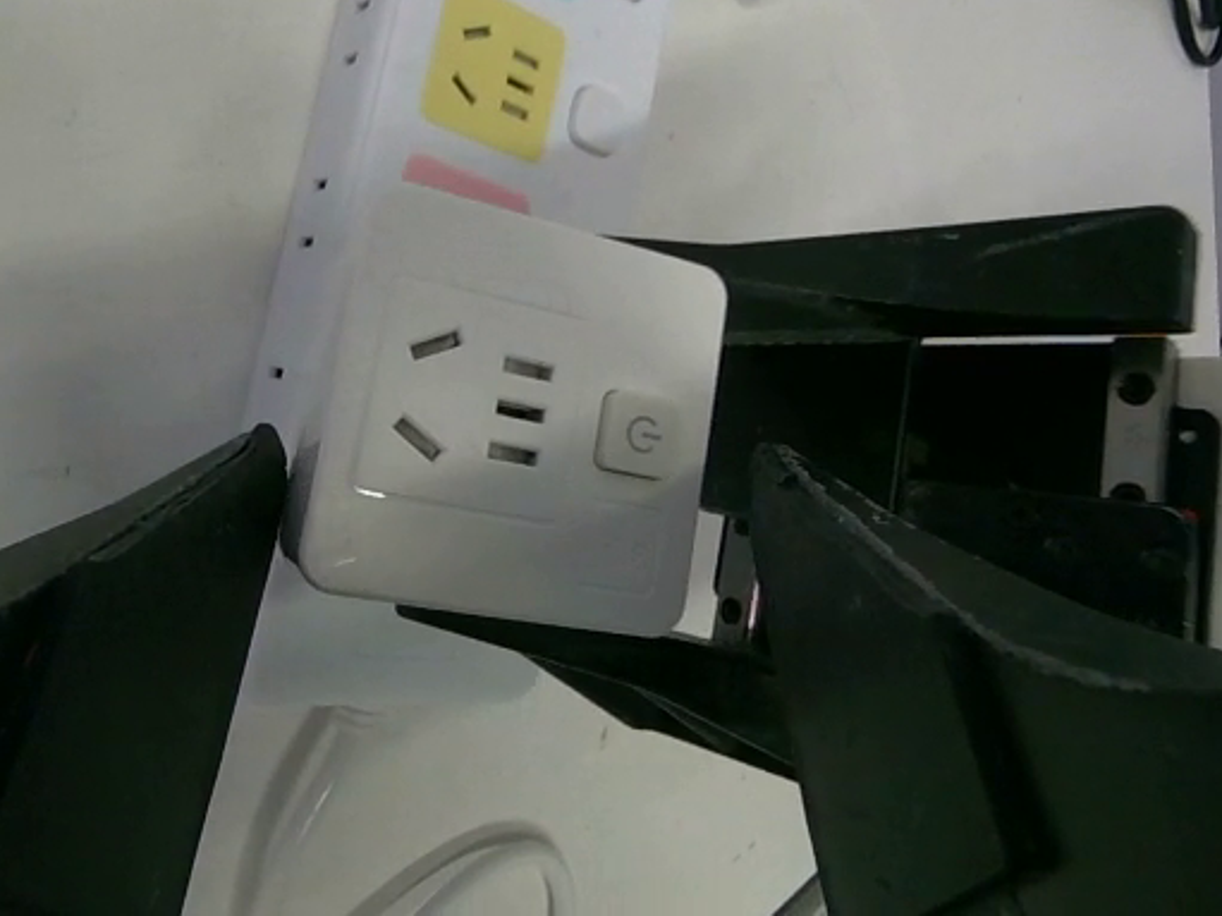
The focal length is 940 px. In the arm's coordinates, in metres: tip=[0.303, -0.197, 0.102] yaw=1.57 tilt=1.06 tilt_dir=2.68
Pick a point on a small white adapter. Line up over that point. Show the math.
Small white adapter: pixel (510, 467)
Where the gripper would land: (514, 459)
Offset right in the picture ~ -0.006 m
Offset up in the picture ~ -0.001 m
Picture right, in the arm's axes = (cos(yaw), sin(yaw)) = (cos(1.57), sin(1.57)) = (0.001, 1.000)
Picture up, in the arm's axes = (-sin(yaw), cos(yaw)) = (-1.000, 0.001)
Move = offset right * picture right + offset up * picture up = -0.006 * (0.001, 1.000) + (-0.001) * (-1.000, 0.001) = (0.001, -0.006) m
Target = tip + move = (0.303, -0.197) + (0.001, -0.006) = (0.304, -0.203) m
Length of the move = sqrt(0.001**2 + (-0.006)**2) = 0.006 m
Already lined up (within 0.02 m)? 0.006 < 0.02, so yes
